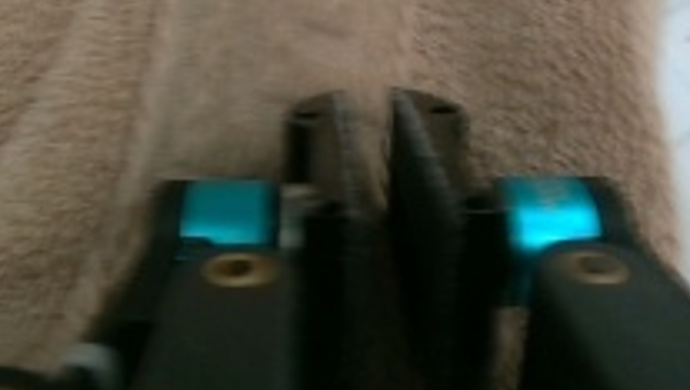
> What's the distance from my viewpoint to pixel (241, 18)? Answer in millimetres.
108
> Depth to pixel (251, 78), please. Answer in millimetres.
104
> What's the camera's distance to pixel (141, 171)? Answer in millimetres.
100
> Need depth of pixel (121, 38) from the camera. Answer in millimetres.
107
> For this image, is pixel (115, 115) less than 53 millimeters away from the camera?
no
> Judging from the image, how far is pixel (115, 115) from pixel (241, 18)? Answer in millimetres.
24
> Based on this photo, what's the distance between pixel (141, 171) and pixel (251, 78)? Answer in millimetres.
21
